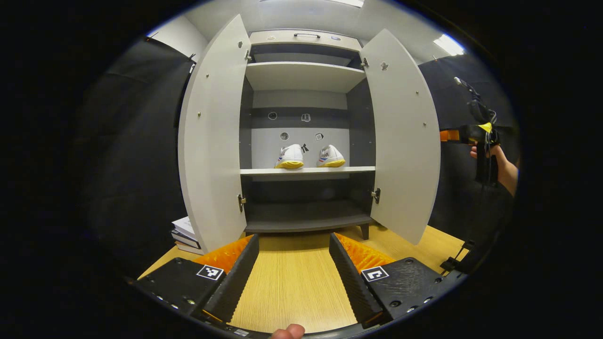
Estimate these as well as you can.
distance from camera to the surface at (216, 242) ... 24.3 cm
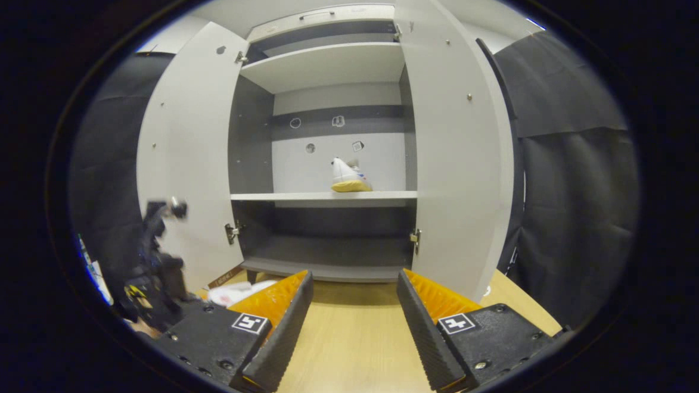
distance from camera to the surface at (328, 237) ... 63.3 cm
